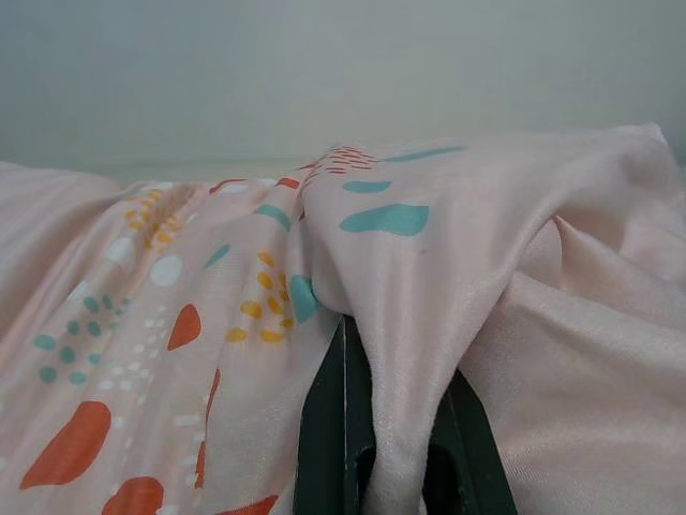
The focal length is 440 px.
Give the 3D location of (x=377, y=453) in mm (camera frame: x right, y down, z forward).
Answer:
(6, 31, 67)

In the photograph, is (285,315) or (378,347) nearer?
(378,347)

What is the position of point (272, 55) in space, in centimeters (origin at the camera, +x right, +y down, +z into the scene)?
(-12.8, -37.1, 82.4)

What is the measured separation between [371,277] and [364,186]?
2.08 inches

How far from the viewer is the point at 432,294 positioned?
82 millimetres

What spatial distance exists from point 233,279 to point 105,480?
65mm

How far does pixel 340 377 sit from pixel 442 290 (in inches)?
0.98

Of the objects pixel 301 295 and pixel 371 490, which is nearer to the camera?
pixel 371 490

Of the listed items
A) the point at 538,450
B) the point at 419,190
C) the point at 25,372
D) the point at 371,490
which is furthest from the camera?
the point at 25,372

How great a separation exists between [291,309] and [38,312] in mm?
123

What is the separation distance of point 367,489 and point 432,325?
29 millimetres

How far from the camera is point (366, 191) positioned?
125 mm

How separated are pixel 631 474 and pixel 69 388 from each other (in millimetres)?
161

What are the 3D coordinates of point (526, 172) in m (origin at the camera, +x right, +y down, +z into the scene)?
(0.050, -0.022, 0.118)

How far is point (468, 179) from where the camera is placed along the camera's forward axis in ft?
0.38

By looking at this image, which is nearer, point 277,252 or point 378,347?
point 378,347

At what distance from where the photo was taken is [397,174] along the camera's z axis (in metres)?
0.14

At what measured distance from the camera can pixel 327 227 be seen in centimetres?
10.7

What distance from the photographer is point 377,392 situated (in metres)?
0.07

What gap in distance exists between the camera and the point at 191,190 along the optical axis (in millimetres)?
237

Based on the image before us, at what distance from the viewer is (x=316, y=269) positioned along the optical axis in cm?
10.8

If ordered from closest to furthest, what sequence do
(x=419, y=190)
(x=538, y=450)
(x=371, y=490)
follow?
(x=371, y=490) → (x=538, y=450) → (x=419, y=190)

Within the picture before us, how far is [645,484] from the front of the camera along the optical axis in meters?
0.08
